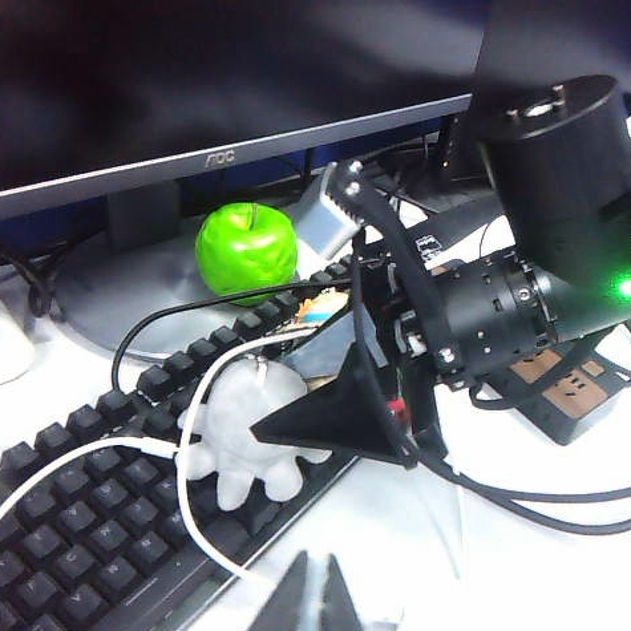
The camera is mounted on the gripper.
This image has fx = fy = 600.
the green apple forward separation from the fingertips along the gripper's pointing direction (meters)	0.367
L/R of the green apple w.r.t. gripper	left
